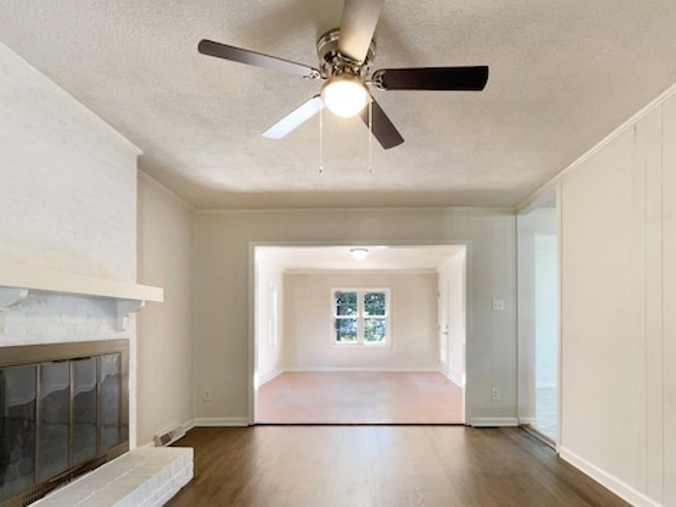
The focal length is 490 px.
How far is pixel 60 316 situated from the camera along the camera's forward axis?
267 cm

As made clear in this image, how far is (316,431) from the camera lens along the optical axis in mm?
5043

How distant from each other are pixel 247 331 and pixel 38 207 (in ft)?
10.6

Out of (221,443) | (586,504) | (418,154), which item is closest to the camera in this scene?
(586,504)

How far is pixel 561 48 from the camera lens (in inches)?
90.5

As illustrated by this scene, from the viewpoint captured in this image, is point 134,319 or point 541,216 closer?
point 134,319

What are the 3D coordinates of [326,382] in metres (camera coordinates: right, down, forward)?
(-0.22, 2.40, 8.94)

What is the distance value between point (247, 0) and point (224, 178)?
2532 mm

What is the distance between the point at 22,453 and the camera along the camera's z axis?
228 cm

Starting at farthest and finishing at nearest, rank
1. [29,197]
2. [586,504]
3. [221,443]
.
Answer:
1. [221,443]
2. [586,504]
3. [29,197]

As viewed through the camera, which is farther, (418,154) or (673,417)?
(418,154)

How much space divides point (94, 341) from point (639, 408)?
3.40 metres

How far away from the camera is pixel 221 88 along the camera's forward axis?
2.65 metres

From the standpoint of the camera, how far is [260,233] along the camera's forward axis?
18.3ft

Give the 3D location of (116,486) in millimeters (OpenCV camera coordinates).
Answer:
(-1249, 1314, 2660)

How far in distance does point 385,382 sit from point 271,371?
2.24 meters

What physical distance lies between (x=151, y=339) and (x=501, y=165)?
3.34 m

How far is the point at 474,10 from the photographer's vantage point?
6.63ft

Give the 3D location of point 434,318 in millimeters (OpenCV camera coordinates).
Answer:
(2177, 1481, 11121)

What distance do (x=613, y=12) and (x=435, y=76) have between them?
2.51 feet

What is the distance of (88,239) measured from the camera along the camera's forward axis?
115 inches

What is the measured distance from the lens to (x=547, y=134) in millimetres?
3371

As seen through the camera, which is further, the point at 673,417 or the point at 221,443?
the point at 221,443
